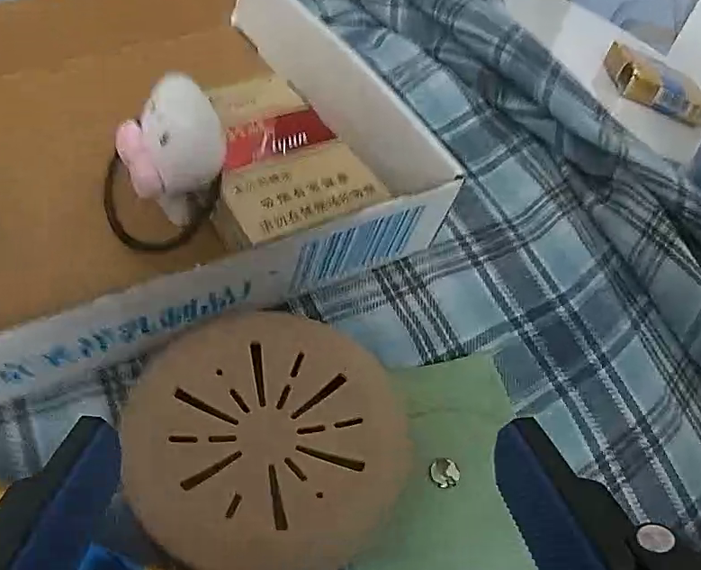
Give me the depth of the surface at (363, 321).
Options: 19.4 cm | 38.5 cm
19.4 cm

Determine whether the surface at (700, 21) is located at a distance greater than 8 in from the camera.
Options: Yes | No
Yes

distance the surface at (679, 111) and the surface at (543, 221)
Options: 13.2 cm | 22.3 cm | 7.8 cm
22.3 cm

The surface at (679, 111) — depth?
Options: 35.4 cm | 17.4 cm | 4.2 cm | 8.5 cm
35.4 cm

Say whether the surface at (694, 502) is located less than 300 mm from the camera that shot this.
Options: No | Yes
Yes

